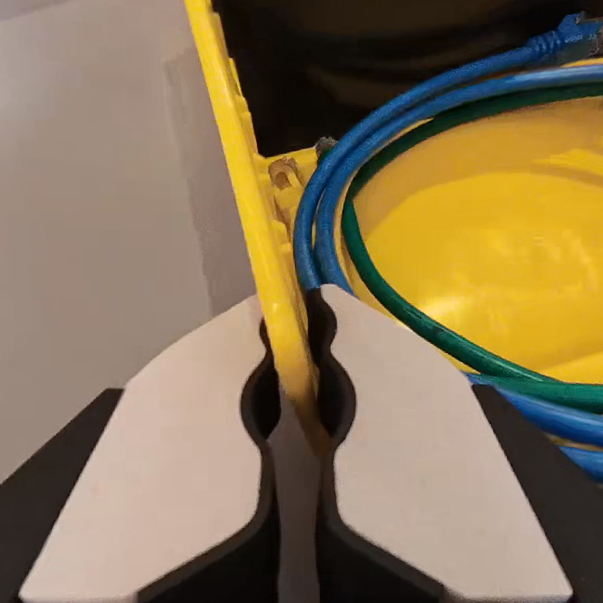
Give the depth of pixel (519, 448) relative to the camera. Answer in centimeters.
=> 8.1 cm
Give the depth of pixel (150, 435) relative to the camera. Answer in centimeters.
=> 8.3 cm
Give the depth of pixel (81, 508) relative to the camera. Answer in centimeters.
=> 7.1 cm
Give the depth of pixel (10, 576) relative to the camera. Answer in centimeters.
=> 6.3 cm
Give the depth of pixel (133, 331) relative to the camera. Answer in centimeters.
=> 21.6 cm
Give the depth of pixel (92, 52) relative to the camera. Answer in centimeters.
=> 31.2 cm
